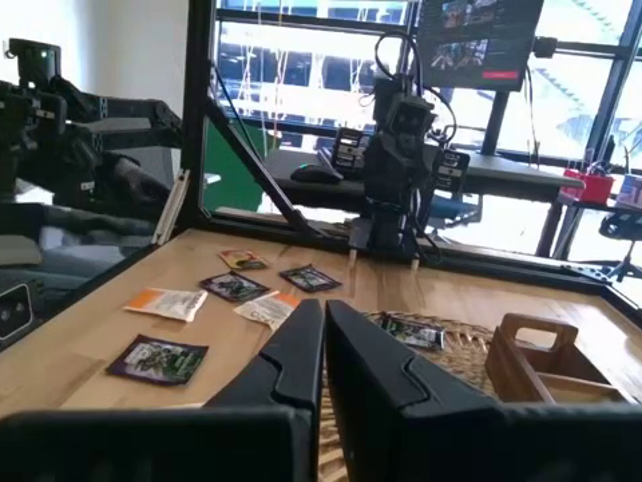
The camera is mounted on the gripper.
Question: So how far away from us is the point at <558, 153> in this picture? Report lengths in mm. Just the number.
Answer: 3403

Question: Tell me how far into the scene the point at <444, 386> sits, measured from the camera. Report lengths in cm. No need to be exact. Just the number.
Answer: 7

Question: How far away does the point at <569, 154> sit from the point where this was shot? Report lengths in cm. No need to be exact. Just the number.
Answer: 339

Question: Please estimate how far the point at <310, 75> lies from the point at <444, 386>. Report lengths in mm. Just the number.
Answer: 3535

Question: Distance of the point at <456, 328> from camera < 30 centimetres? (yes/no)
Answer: no

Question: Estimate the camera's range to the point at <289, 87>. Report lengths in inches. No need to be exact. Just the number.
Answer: 134

